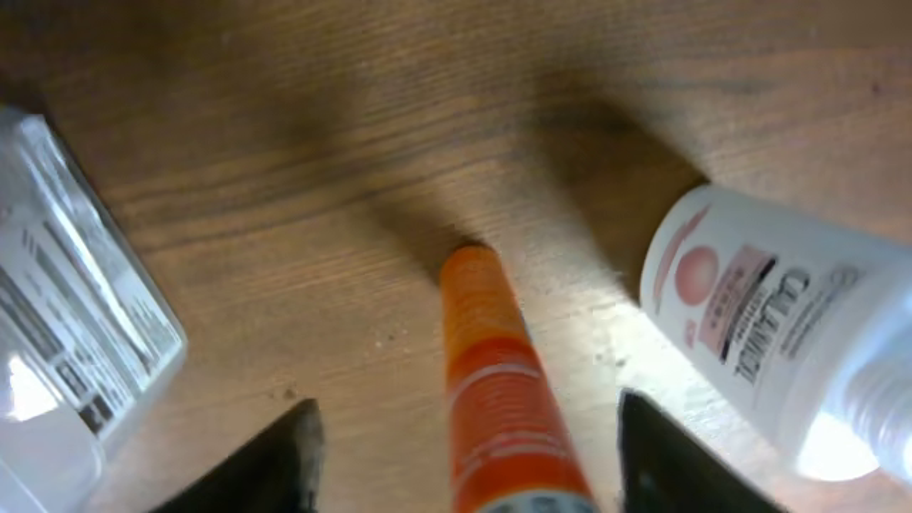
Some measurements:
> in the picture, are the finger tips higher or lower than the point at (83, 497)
higher
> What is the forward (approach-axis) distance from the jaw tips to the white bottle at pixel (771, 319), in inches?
1.4
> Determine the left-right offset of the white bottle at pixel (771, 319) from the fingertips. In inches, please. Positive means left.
-3.5
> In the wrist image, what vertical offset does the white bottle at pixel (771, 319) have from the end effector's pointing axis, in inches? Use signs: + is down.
-0.1
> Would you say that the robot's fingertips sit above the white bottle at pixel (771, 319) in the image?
no
